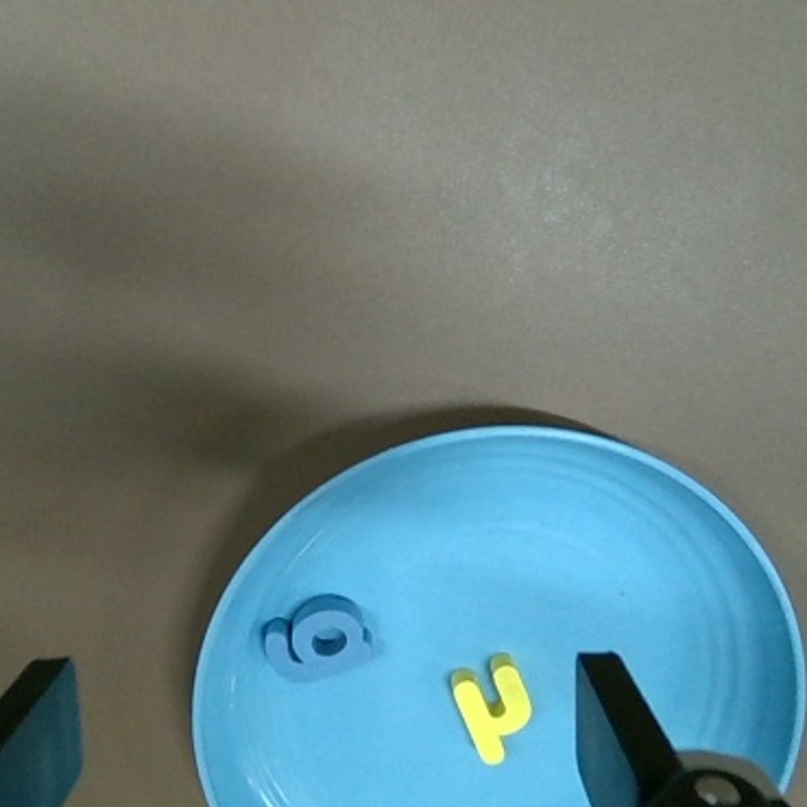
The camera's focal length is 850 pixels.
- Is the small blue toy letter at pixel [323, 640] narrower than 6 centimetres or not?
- Yes.
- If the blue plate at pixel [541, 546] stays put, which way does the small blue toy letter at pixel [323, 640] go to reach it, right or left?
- Right.
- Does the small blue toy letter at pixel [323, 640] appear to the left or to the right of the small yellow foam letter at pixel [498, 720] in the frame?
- Left.
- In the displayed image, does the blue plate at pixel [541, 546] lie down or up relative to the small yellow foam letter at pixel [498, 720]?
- Up.
